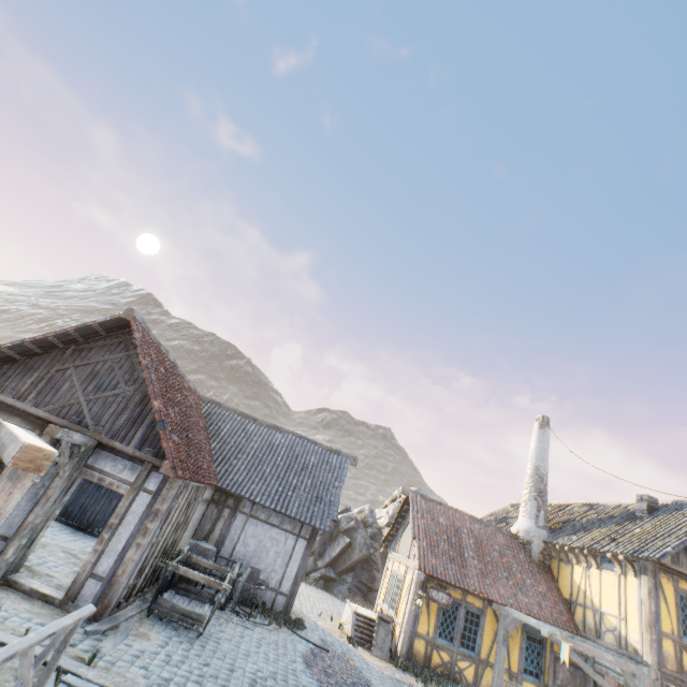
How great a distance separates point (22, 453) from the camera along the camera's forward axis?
2.69 meters

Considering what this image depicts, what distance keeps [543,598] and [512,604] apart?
74.1 inches

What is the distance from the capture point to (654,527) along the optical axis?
12852mm

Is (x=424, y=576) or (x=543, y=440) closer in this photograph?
(x=424, y=576)

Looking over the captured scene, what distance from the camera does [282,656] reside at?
348 inches

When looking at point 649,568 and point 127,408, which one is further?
point 649,568

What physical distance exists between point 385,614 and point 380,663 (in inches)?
90.3

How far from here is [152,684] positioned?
5.79m

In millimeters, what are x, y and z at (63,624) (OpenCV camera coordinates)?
(-3390, 3403, 4164)

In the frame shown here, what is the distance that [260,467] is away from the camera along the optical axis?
13484 millimetres

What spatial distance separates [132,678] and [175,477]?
125 inches

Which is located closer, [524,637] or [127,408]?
[127,408]

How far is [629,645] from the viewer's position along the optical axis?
11.1 meters

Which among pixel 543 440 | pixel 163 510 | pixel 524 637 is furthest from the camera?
pixel 543 440

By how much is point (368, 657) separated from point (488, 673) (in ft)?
15.0

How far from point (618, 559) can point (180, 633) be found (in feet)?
47.3

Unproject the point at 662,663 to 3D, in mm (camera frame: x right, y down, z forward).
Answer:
(9675, 9707, 10406)

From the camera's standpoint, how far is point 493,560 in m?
14.6

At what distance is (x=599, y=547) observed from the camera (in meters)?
12.9

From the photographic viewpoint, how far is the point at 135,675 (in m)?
5.82

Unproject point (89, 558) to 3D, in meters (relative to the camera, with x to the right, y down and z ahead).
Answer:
(-5.35, 4.54, 7.24)

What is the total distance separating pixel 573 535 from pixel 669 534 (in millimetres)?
3572

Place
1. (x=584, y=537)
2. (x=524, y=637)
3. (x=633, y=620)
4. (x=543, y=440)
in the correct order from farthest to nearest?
(x=543, y=440), (x=584, y=537), (x=524, y=637), (x=633, y=620)
